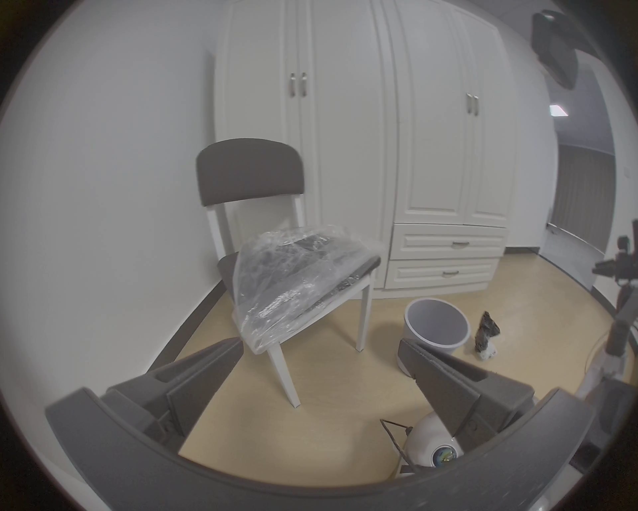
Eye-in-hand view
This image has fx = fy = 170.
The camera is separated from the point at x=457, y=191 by sixty-five centimetres.
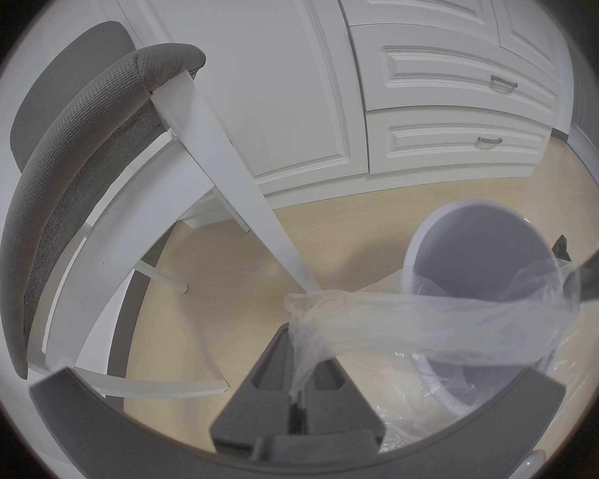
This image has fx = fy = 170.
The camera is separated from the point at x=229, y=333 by thirty-nine centimetres.
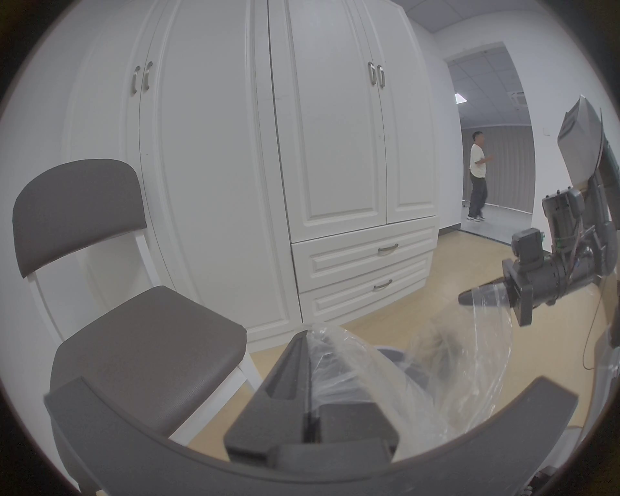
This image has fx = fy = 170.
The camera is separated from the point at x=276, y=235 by fifty centimetres.
